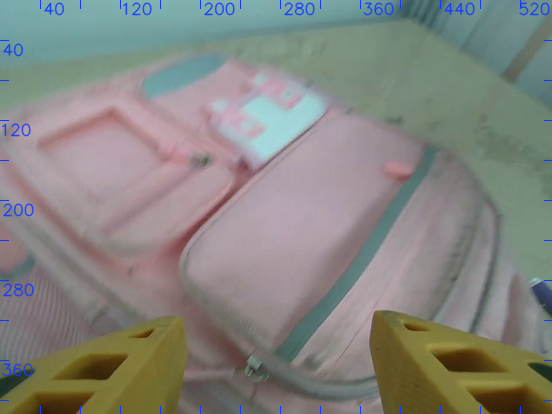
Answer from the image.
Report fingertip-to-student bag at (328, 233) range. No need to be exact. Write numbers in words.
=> fourteen centimetres
